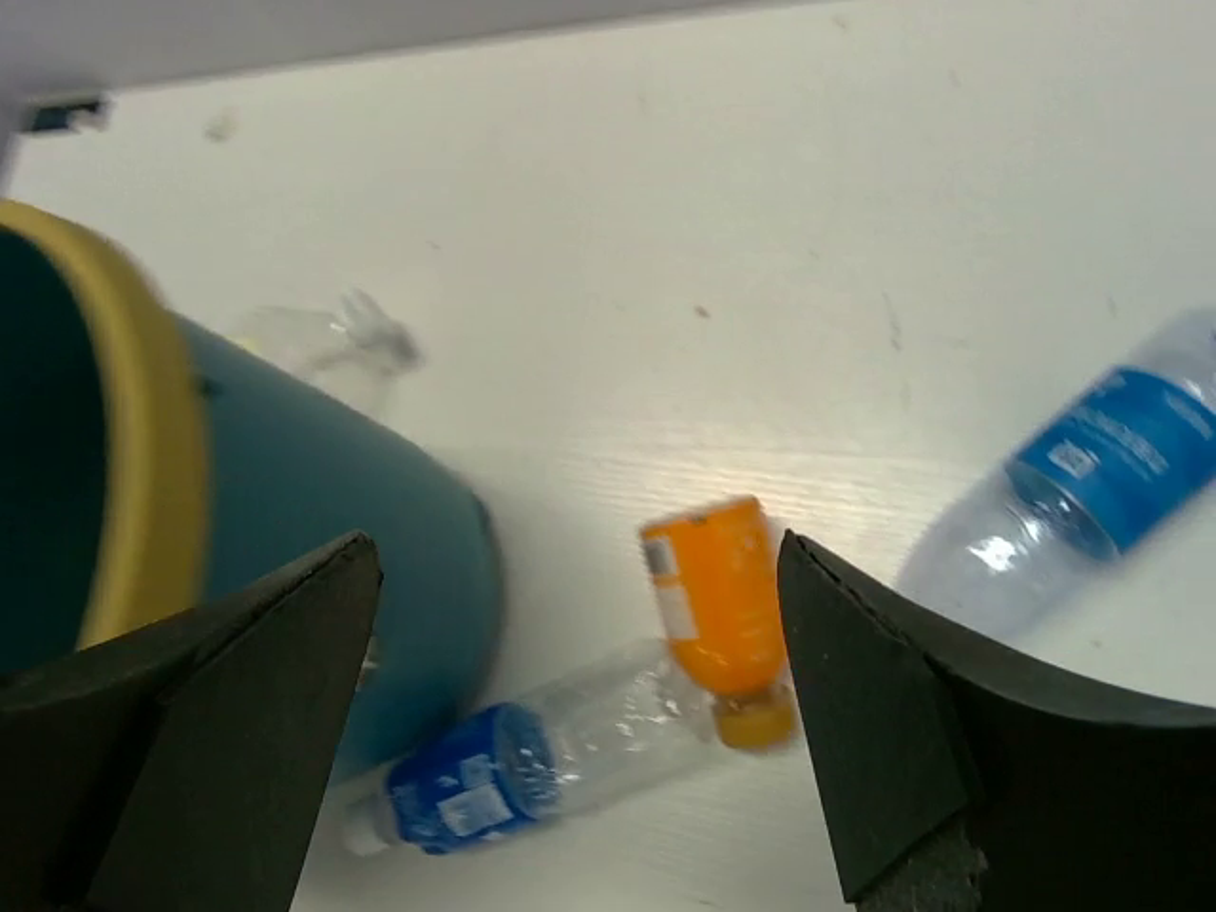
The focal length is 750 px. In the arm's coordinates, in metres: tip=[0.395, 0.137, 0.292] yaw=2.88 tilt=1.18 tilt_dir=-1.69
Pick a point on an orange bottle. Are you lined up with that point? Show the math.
Orange bottle: at (724, 601)
Spot straight below the gripper: (747, 621)
Gap right in the image ≈ -0.009 m
Gap up in the image ≈ 0.009 m
Image right, in the arm's axes = (cos(yaw), sin(yaw)) = (cos(2.88), sin(2.88)) = (-0.966, 0.259)
Image up, in the arm's axes = (-sin(yaw), cos(yaw)) = (-0.259, -0.966)
Move = gap right × image right + gap up × image up = -0.009 × (-0.966, 0.259) + 0.009 × (-0.259, -0.966) = (0.006, -0.011) m
New position = tip + move = (0.395, 0.137) + (0.006, -0.011) = (0.401, 0.126) m
Length of the move = √(0.006² + (-0.011)²) = 0.013 m
Lined up (within 0.02 m)? 0.013 < 0.02, so yes
